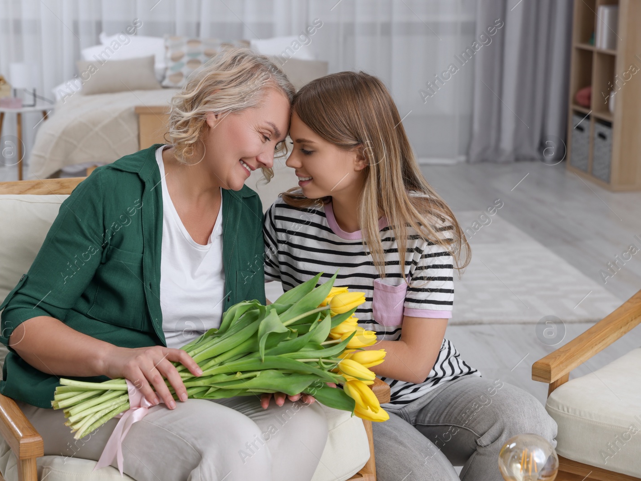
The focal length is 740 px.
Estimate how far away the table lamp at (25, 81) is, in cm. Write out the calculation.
Edges: (22, 62), (25, 106)
Actual span ≈ 30.2 cm
Apparent span = √((25 − 22)² + (106 − 62)²) = 44 px
Distance from the camera = focal length × actual span ÷ apparent span = 740 × 30.2 ÷ 44 = 507.9 cm
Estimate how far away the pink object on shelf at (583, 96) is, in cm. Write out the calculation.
Edges: (587, 86), (587, 108)
Actual span ≈ 16.0 cm
Apparent span = 108 − 86 = 22 px
Distance from the camera = focal length × actual span ÷ apparent span = 740 × 16.0 ÷ 22 = 538.2 cm
